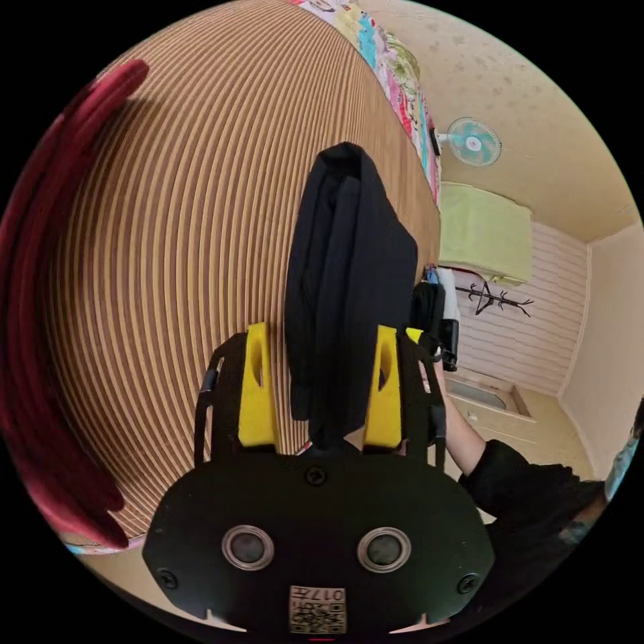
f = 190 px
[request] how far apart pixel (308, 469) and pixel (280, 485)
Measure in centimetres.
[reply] 1.0 centimetres
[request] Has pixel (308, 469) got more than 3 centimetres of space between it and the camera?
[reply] Yes
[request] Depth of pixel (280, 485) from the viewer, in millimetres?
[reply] 42 millimetres
